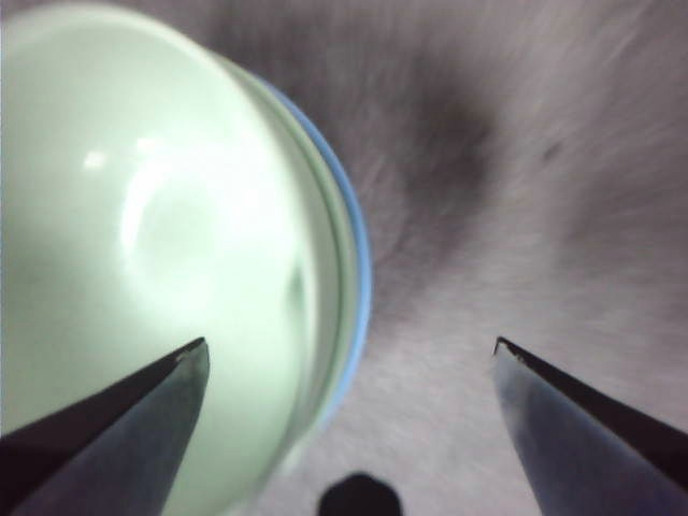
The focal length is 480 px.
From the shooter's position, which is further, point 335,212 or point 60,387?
point 60,387

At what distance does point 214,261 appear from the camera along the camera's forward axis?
19.5 cm

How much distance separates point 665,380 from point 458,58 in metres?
0.135

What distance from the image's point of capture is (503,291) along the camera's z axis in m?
0.180

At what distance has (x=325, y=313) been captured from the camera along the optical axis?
13.0 centimetres

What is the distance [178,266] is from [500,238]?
128 mm

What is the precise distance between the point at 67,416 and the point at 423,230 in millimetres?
132

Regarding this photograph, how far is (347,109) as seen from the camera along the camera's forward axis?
0.191 m

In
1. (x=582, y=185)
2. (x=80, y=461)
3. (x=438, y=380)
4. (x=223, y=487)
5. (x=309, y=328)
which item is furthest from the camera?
(x=438, y=380)

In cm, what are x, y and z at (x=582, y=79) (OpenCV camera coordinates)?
(7.9, -6.1, 16.7)

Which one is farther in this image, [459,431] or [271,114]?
[459,431]

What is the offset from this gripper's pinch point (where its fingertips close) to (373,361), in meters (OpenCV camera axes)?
(0.009, 0.017, 0.063)

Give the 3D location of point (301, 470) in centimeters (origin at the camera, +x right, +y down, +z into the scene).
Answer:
(-2.2, 9.2, 21.0)

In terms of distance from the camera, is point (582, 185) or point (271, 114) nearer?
point (271, 114)

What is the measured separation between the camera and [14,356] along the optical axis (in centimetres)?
17.2

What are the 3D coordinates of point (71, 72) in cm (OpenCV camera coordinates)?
(-9.3, -6.1, 16.2)

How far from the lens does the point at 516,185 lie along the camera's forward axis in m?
0.176

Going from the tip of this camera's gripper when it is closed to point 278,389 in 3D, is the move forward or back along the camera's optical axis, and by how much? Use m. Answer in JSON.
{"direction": "forward", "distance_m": 0.037}

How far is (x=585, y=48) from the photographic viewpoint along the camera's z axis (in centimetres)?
16.7

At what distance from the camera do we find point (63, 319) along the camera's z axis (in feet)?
0.611

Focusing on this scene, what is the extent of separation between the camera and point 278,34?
197 millimetres

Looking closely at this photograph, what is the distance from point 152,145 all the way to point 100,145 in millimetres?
19

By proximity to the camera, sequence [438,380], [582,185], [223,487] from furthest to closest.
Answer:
[438,380]
[582,185]
[223,487]

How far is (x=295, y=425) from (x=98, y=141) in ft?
0.422

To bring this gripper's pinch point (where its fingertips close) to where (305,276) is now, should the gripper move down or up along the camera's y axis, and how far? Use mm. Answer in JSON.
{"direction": "up", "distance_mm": 21}

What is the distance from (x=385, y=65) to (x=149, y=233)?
116 millimetres

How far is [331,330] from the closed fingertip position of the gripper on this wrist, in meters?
0.008
